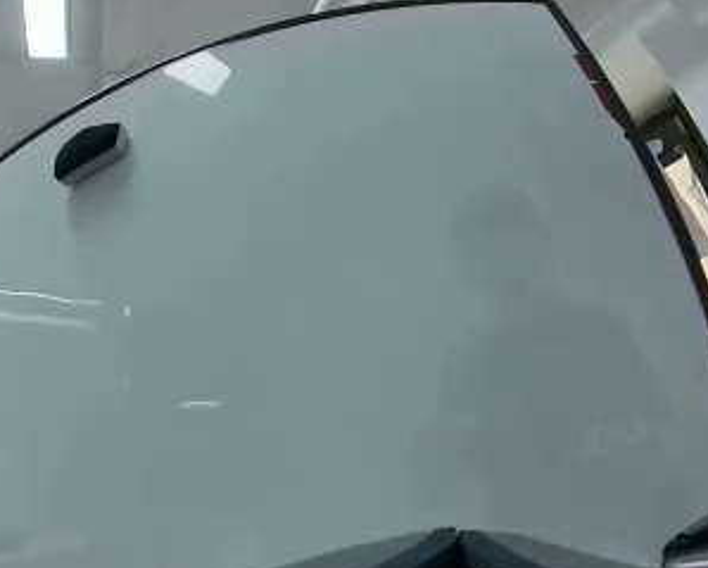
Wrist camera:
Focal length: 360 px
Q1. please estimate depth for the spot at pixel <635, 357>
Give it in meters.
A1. 0.254 meters.

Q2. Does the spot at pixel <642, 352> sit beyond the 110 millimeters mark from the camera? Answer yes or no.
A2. Yes.

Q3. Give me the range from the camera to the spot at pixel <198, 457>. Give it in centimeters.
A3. 31.3 centimeters.

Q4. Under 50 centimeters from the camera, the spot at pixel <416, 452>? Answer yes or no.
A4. Yes.

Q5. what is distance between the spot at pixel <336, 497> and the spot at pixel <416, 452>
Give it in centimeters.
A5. 8.0 centimeters.

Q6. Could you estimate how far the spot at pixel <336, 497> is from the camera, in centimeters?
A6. 27.3 centimeters.

